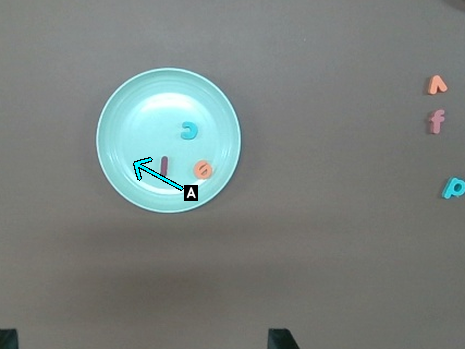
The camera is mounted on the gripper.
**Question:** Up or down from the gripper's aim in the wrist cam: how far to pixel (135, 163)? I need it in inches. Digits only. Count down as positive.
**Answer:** -1.8

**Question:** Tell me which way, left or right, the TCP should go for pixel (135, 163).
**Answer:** left

